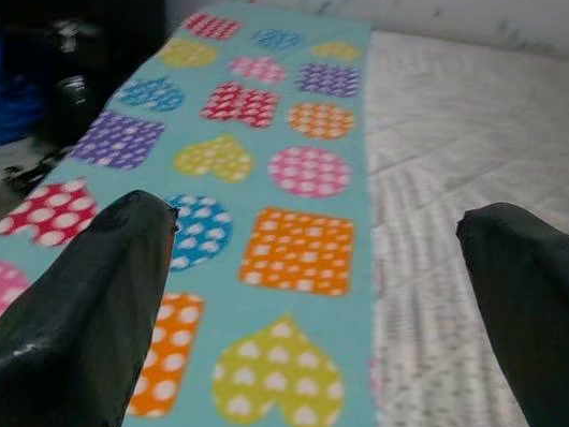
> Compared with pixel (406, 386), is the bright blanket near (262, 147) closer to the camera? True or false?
False.
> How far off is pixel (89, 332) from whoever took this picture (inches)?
Approximately 2.4 inches.
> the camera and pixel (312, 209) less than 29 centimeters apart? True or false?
False.
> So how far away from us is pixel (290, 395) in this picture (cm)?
Approximately 43.2 centimeters.
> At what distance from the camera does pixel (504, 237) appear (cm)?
Approximately 8.4 centimeters.
